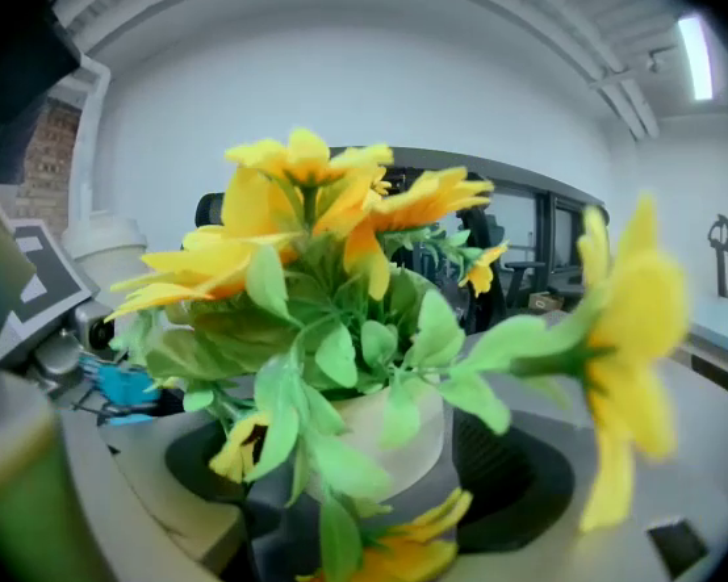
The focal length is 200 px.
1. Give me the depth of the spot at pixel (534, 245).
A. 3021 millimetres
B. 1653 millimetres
B. 1653 millimetres
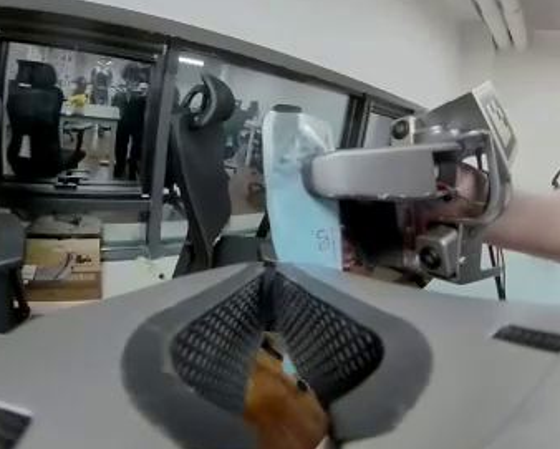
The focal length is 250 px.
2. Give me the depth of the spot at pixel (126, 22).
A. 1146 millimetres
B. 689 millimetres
B. 689 millimetres
